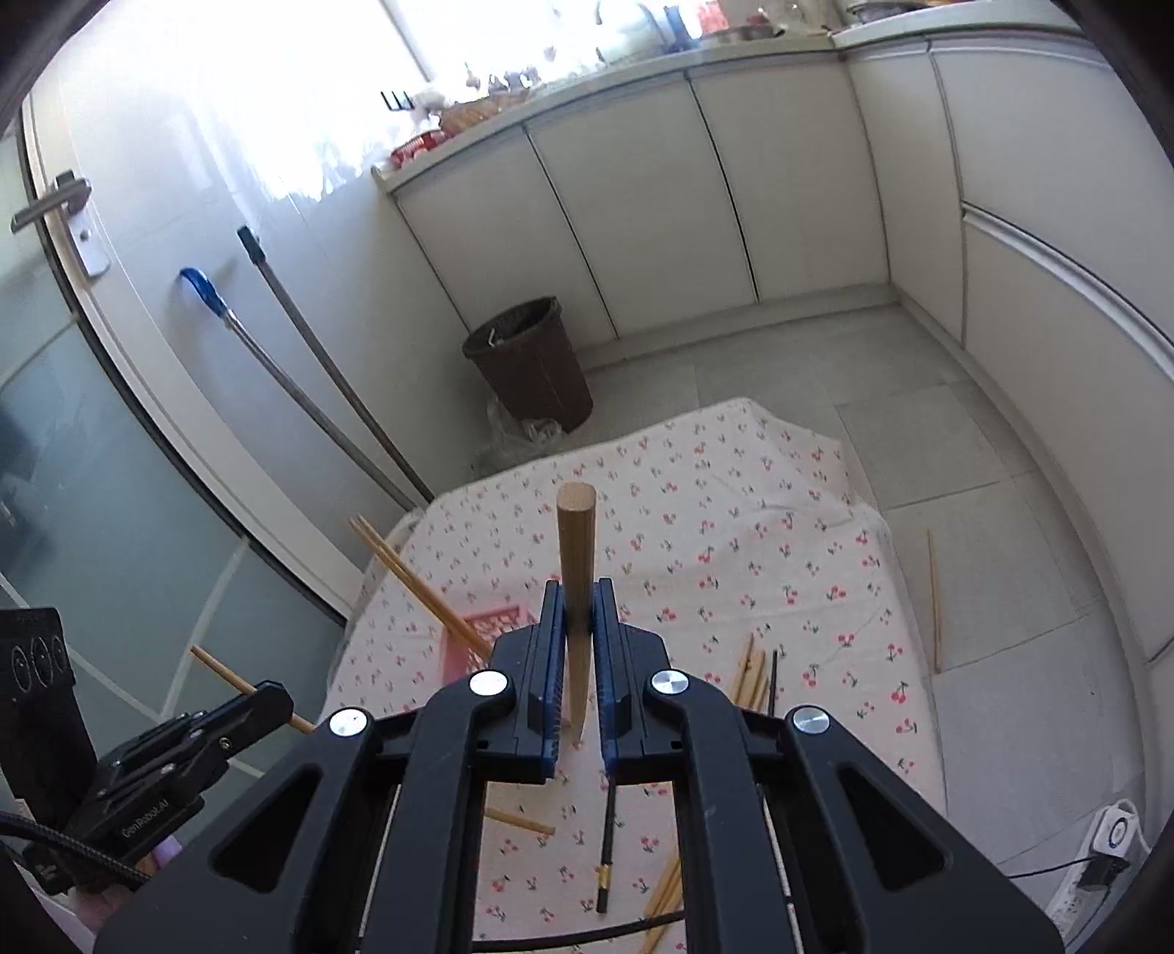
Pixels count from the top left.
Q: Edge to edge, how wide is the dark bin? Answer in a sentence.
A: I'd put it at 8.5 inches.
Q: What depth would a depth sensor at the camera report for the dark bin? Tell me briefly.
A: About 37.9 inches from the camera.
Q: From the dark bin near (519, 349), how far is the thin stick near (434, 601)? Tell me briefly.
A: Estimated: 29.2 inches.
